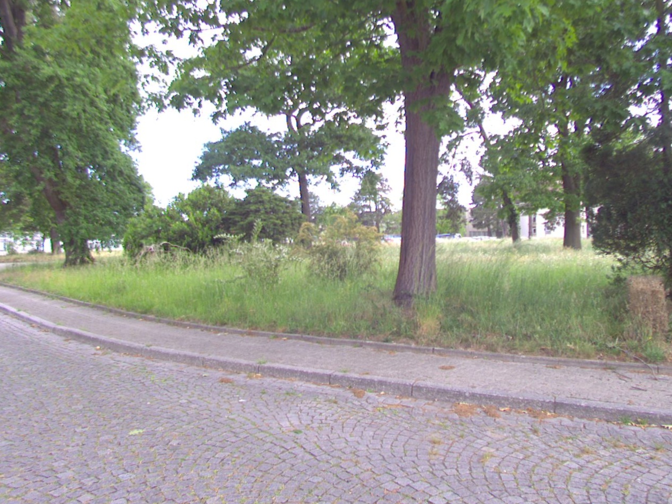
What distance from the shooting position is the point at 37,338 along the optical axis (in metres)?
9.18

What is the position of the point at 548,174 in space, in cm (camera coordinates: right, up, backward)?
(1506, 534, -3682)

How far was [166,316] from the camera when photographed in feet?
32.6

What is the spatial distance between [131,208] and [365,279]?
20.8 meters

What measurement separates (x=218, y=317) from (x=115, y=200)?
65.4 ft

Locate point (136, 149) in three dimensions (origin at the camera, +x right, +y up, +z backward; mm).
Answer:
(-21165, 10678, -56216)

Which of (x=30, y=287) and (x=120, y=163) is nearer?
(x=30, y=287)

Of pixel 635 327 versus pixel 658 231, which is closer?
pixel 635 327

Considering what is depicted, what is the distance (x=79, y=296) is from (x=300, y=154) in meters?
14.3

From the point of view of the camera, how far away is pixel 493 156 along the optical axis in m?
32.9

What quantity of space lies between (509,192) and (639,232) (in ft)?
89.8

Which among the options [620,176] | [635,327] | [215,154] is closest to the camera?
[635,327]

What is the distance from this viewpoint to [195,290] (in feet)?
35.4

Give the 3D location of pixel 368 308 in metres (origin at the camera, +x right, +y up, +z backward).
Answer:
(0.52, -0.90, -8.62)

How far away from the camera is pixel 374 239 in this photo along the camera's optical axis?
546 inches

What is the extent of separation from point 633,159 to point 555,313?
4.11 m

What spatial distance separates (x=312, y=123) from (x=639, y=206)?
720 inches

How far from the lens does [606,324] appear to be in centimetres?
709

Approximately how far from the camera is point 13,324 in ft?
35.6

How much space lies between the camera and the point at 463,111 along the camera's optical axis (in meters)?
6.07

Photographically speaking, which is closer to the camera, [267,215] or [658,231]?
[658,231]

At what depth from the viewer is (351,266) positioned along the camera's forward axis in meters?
13.3

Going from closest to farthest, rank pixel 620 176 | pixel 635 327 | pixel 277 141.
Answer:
pixel 635 327, pixel 620 176, pixel 277 141
